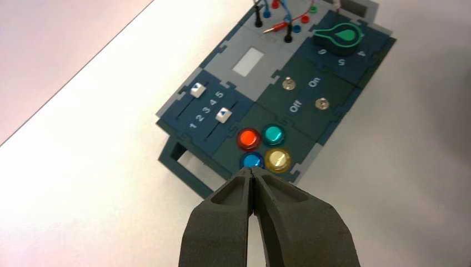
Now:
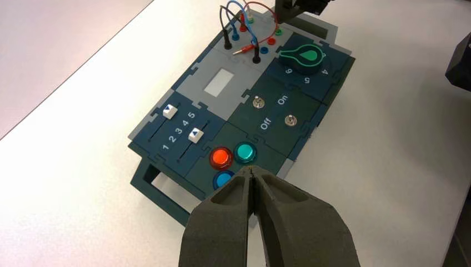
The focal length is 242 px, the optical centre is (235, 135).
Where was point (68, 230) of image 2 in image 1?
[97, 201]
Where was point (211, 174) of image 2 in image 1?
[238, 155]
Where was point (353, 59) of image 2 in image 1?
[393, 40]
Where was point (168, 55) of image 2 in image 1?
[195, 33]
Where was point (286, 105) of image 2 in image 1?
[318, 88]
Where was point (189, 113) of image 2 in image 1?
[217, 93]
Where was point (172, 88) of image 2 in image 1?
[200, 66]
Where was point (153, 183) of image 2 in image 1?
[179, 160]
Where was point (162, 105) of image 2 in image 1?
[190, 84]
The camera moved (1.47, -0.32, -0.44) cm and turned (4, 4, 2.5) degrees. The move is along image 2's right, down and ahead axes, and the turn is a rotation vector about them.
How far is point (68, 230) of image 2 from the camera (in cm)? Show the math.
In image 1: (97, 201)
Lens distortion: small
With the camera's turn undone = (97, 201) rotated by (-4, -4, -2.5) degrees = (74, 230)
Parallax in x = 74 - 68 = 6 px, too small to triangulate
Depth by eye: about 38.6 cm
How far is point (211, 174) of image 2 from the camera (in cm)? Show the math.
In image 1: (238, 155)
Lens distortion: small
With the camera's turn undone = (238, 155) rotated by (-4, -4, -2.5) degrees = (222, 172)
Parallax in x = 222 - 211 = 11 px
Pixels from centre = 222 - 235 = -13 px
Depth = (focal length * move right - pixels from centre * move ahead) / parallax = (242 * 1.47 - (-13) * (-0.44)) / 11 = (355.74 - 5.72) / 11 = 350.02 / 11 = 31.8 cm
